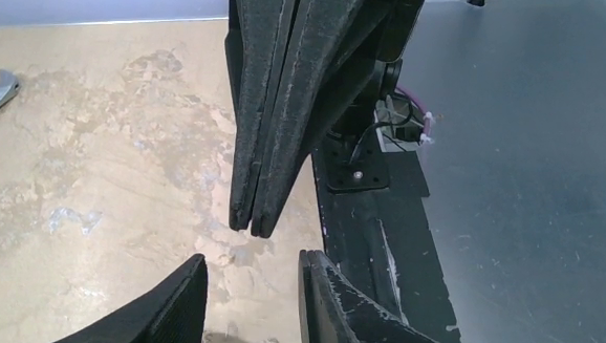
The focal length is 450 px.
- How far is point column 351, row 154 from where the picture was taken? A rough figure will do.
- ~526 mm
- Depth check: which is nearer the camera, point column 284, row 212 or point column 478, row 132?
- point column 284, row 212
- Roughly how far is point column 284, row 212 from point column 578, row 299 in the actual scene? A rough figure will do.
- ~302 mm
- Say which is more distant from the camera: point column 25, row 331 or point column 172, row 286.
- point column 25, row 331
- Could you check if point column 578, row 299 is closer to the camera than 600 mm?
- yep
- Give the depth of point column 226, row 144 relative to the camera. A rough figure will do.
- ~548 mm
